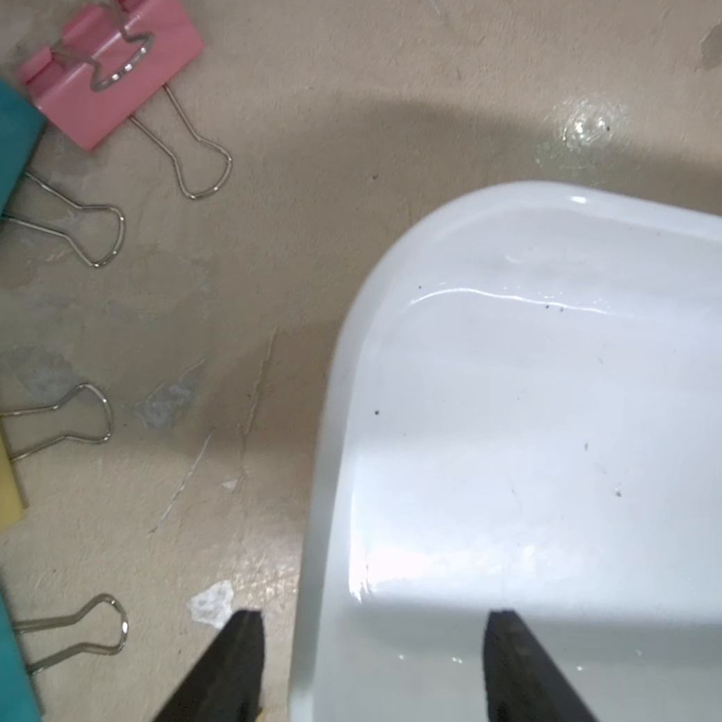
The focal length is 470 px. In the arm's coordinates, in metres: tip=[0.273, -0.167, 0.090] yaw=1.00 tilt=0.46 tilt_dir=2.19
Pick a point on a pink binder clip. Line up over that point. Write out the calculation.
Pink binder clip: pixel (92, 78)
Going straight down, the gripper lands at: (346, 516)
Gap right in the picture ~ -0.075 m
Gap up in the picture ~ 0.129 m
Picture right, in the arm's axes = (cos(yaw), sin(yaw)) = (cos(1.00), sin(1.00)) = (0.540, 0.841)
Picture up, in the arm's axes = (-sin(yaw), cos(yaw)) = (-0.841, 0.540)
Move = gap right * picture right + gap up * picture up = -0.075 * (0.540, 0.841) + 0.129 * (-0.841, 0.540) = (-0.149, 0.007) m
New position = tip + move = (0.273, -0.167) + (-0.149, 0.007) = (0.124, -0.160) m
Length of the move = sqrt((-0.149)**2 + 0.007**2) = 0.149 m
Lined up before the move (within 0.02 m)? 0.149 >= 0.02, so no
